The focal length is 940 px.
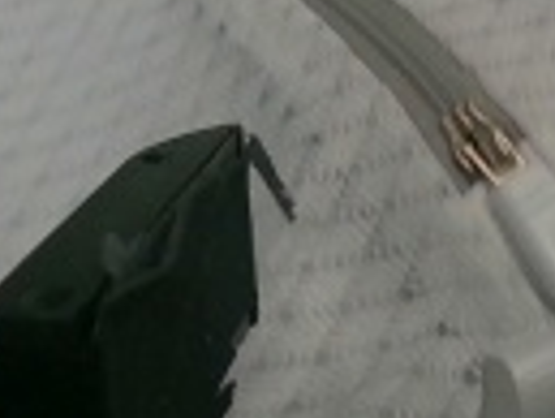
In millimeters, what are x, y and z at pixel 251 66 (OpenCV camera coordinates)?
(-3, -20, 137)

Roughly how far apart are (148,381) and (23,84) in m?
0.08

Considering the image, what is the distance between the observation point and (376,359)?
10.7cm

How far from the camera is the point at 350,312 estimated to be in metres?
0.11

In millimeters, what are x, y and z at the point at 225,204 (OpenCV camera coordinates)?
(-4, -1, 93)

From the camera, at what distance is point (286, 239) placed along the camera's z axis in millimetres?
120

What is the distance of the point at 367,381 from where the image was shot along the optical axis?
0.10m

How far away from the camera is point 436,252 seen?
0.11 meters

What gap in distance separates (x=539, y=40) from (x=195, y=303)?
72 millimetres

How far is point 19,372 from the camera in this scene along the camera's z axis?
7.3 cm

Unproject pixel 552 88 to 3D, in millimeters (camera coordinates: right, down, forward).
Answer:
(38, -17, 126)

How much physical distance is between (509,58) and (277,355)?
54mm

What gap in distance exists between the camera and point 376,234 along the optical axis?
11.6 cm

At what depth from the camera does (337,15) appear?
0.14 meters

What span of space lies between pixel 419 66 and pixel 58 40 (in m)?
0.06

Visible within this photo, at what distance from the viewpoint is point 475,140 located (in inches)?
4.54
